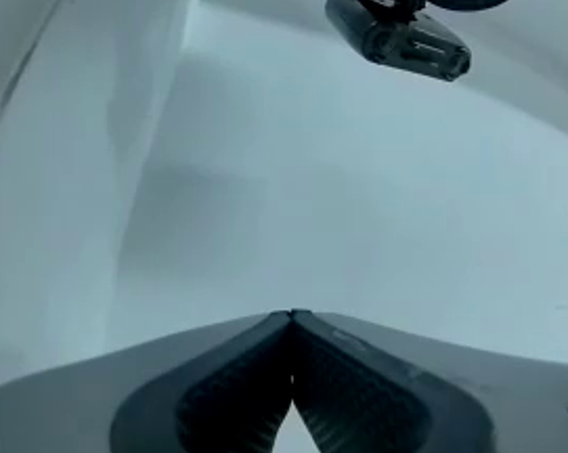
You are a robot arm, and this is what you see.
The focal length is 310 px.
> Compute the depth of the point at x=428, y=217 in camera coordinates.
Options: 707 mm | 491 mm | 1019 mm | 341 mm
341 mm
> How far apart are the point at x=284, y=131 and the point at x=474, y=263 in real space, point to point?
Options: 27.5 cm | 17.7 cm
27.5 cm
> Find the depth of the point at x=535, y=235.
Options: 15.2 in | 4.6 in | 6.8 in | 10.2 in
15.2 in
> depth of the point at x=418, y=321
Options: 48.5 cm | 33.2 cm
33.2 cm
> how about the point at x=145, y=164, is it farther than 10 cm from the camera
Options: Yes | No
Yes
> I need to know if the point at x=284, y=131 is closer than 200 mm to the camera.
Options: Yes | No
No
